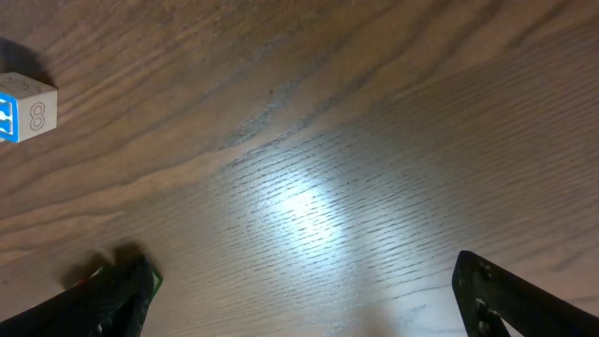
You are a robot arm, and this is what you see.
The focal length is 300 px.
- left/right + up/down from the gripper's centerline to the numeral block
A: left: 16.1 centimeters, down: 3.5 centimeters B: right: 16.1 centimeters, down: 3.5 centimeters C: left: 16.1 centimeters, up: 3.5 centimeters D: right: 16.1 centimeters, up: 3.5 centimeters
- C: left: 16.1 centimeters, up: 3.5 centimeters
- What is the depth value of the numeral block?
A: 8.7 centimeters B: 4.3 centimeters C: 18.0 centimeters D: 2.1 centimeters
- C: 18.0 centimeters
